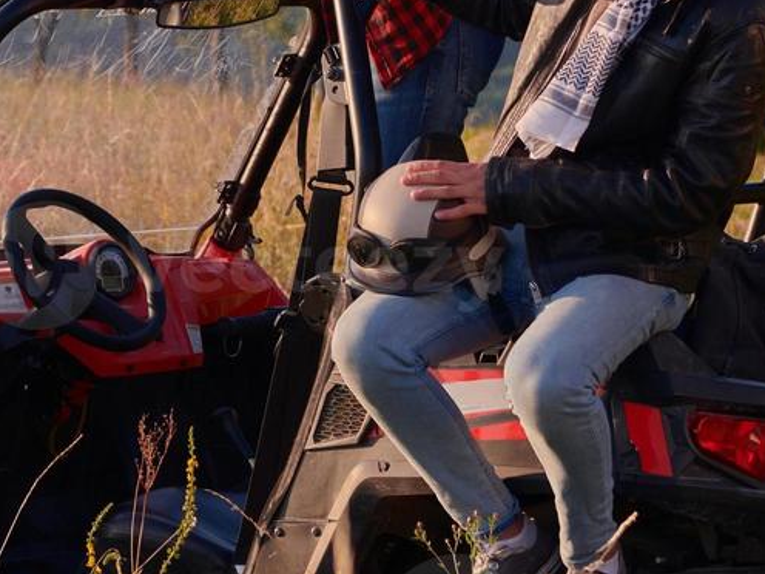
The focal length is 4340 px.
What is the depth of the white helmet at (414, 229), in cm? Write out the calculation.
Edges: (345, 247), (502, 247)
True span: about 25.7 cm
Span in pixels = 502 - 345 = 157 px
Distance from the camera = focal length * true span / span in pixels = 4340 * 25.7 / 157 = 710.4 cm
